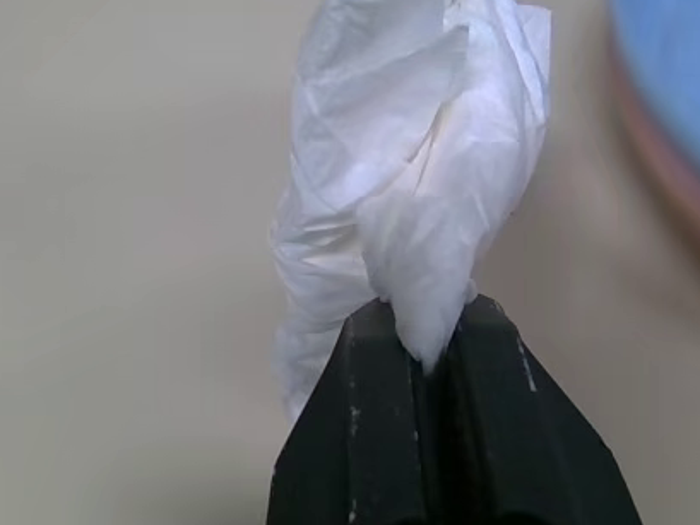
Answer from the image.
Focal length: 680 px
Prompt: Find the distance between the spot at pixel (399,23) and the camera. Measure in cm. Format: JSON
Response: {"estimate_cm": 9.4}

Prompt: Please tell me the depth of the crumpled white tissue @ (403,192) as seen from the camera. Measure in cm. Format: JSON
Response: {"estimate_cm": 8.7}

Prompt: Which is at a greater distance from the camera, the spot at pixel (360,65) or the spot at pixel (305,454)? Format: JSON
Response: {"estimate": "spot at pixel (360,65)"}

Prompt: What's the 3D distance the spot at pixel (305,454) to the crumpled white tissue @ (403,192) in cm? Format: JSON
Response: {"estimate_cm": 3.7}

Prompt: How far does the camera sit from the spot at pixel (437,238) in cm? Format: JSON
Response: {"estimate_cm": 8.1}

